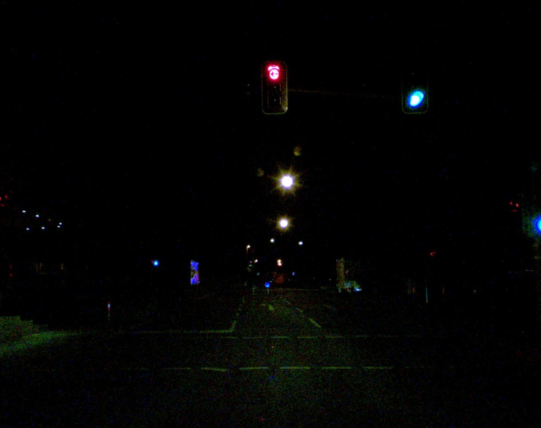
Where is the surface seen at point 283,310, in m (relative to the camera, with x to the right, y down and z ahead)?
(0.67, 4.56, 20.40)

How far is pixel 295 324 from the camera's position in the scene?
47.0 feet

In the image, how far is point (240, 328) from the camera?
1289cm

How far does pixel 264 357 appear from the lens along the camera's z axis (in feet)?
26.4

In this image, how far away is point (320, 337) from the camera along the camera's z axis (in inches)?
427

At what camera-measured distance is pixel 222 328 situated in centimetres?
1292

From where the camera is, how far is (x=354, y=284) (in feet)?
102

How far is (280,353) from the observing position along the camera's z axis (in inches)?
332

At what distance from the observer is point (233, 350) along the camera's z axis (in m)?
8.93

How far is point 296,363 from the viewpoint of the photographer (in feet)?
24.7

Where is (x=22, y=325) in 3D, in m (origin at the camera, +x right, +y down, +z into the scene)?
(-6.65, 2.95, 11.38)
